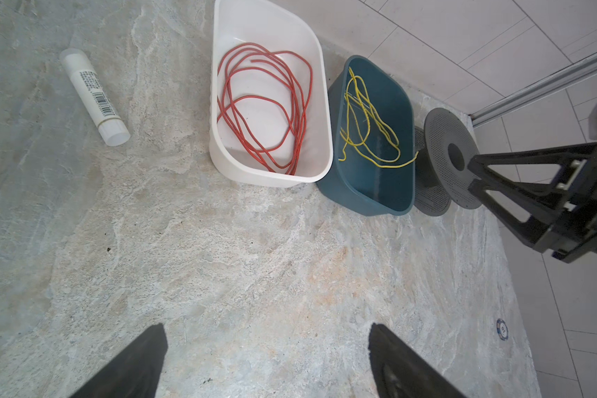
To aim the arm at the white glue stick @ (94, 99), jog it 173 millimetres to the left and 69 millimetres up.
The along-axis distance from the fingertips to the white glue stick @ (94, 99) works out to 197 millimetres.
